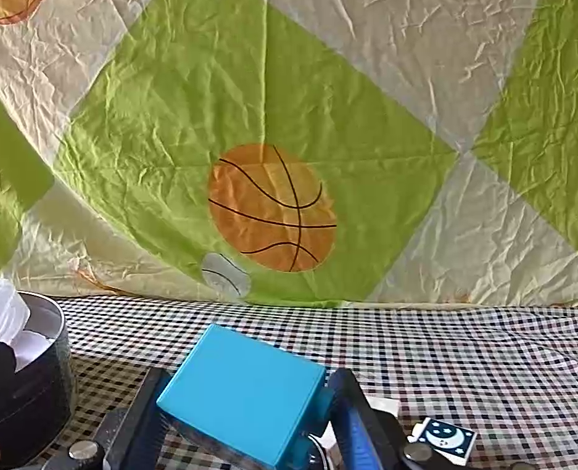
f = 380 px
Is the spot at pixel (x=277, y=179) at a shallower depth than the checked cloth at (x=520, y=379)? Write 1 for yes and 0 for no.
0

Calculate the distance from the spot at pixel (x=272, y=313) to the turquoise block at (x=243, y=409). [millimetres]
383 millimeters

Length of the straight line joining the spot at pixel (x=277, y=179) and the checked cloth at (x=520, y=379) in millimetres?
345 millimeters

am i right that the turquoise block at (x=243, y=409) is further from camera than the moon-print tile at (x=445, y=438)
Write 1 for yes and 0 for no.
0

